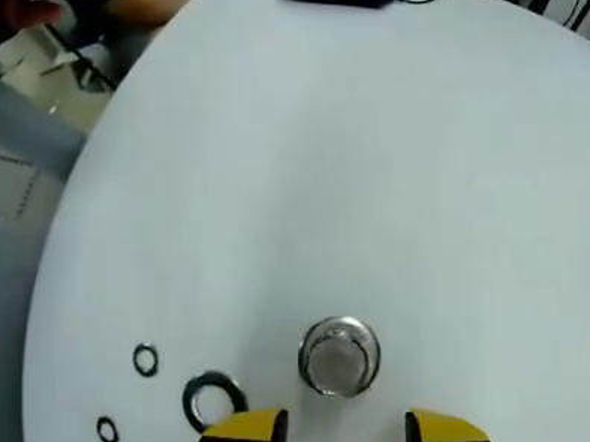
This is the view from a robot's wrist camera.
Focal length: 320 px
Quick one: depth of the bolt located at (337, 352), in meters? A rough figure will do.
0.14 meters.
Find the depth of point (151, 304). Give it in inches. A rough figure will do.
6 inches.
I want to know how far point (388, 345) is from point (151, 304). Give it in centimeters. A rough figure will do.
13 centimeters.
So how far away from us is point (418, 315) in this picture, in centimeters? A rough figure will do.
14 centimeters.
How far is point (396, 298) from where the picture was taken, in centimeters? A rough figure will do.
14 centimeters.
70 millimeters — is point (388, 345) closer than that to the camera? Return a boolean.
False
